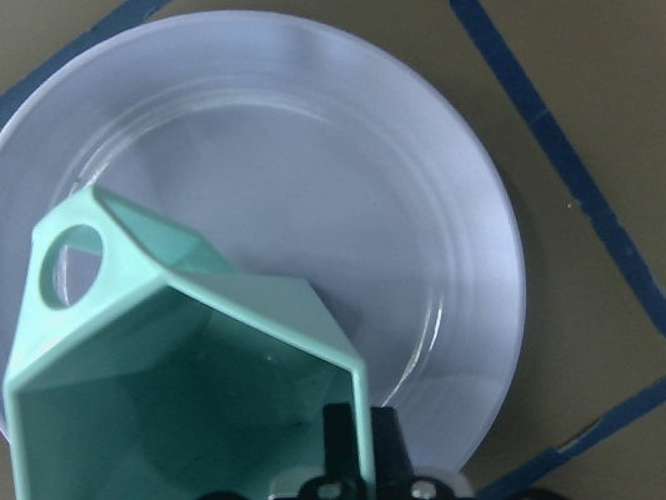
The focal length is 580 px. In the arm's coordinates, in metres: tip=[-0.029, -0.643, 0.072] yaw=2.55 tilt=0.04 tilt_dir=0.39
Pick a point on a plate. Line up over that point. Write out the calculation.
Plate: pixel (311, 145)
Where the gripper would land: (349, 349)
Offset right in the picture ≈ -0.015 m
Offset up in the picture ≈ 0.083 m
Picture right, in the arm's axes = (cos(yaw), sin(yaw)) = (cos(2.55), sin(2.55)) = (-0.830, 0.558)
Picture up, in the arm's axes = (-sin(yaw), cos(yaw)) = (-0.558, -0.830)
Move = offset right * picture right + offset up * picture up = -0.015 * (-0.830, 0.558) + 0.083 * (-0.558, -0.830) = (-0.034, -0.077) m
Goal = tip + move = (-0.029, -0.643) + (-0.034, -0.077) = (-0.063, -0.720) m
Distance to move = sqrt((-0.034)^2 + (-0.077)^2) = 0.084 m
Lined up before the move (within 0.02 m)? 0.084 >= 0.02, so no
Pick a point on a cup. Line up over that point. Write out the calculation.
Cup: pixel (161, 383)
Where the gripper would land: (349, 349)
Offset right in the picture ≈ -0.070 m
Offset up in the picture ≈ -0.005 m
Picture right, in the arm's axes = (cos(yaw), sin(yaw)) = (cos(2.55), sin(2.55)) = (-0.830, 0.558)
Picture up, in the arm's axes = (-sin(yaw), cos(yaw)) = (-0.558, -0.830)
Move = offset right * picture right + offset up * picture up = -0.070 * (-0.830, 0.558) + (-0.005) * (-0.558, -0.830) = (0.061, -0.035) m
Goal = tip + move = (-0.029, -0.643) + (0.061, -0.035) = (0.032, -0.678) m
Distance to move = sqrt(0.061^2 + (-0.035)^2) = 0.070 m
Lined up before the move (within 0.02 m)? 0.070 >= 0.02, so no
